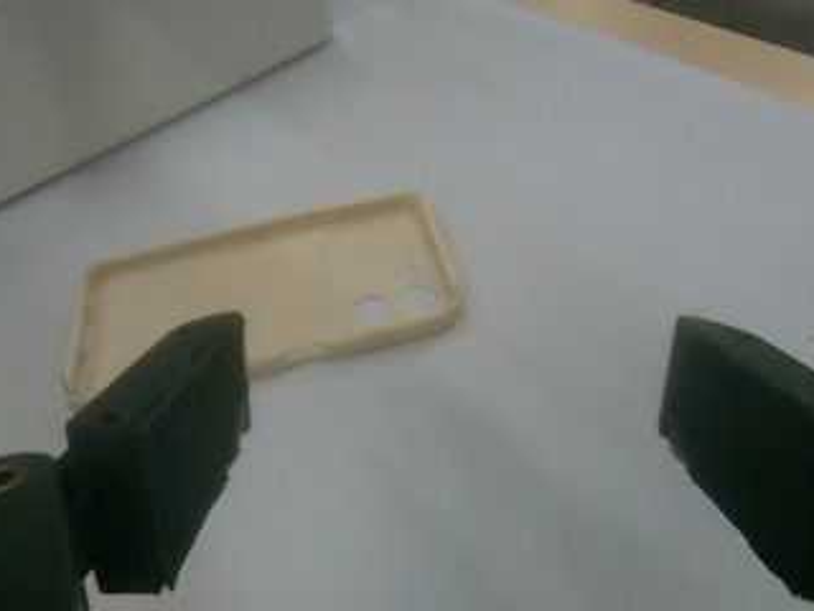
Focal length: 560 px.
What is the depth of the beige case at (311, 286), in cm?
24.9
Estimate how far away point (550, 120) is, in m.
0.313
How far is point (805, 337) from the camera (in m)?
0.213
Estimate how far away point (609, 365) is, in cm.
21.5
